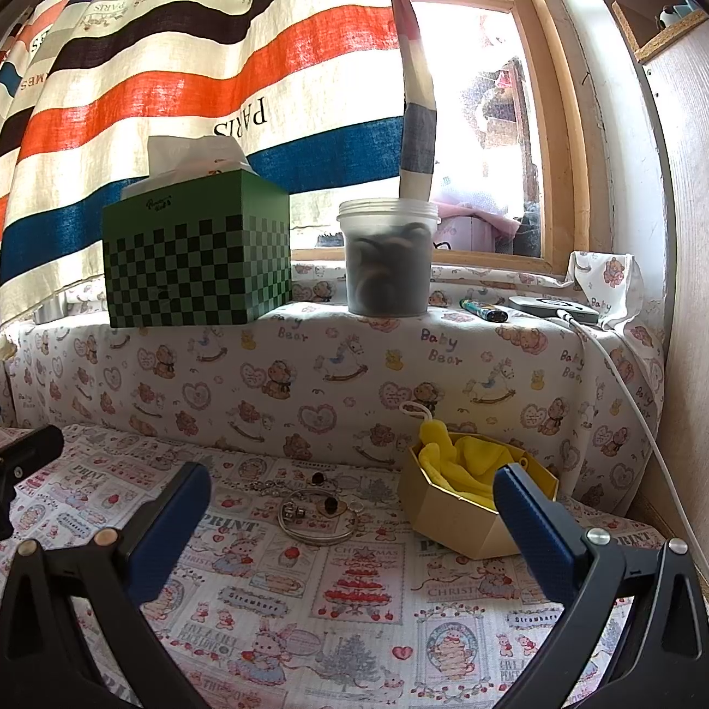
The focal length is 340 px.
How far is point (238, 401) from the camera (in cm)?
31.8
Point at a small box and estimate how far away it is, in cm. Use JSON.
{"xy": [457, 523], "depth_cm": 19.1}
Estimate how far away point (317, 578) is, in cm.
18.5
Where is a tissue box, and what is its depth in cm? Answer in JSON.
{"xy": [196, 252], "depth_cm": 25.0}
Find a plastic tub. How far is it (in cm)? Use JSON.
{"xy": [387, 232], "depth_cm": 26.6}
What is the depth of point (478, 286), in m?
0.357
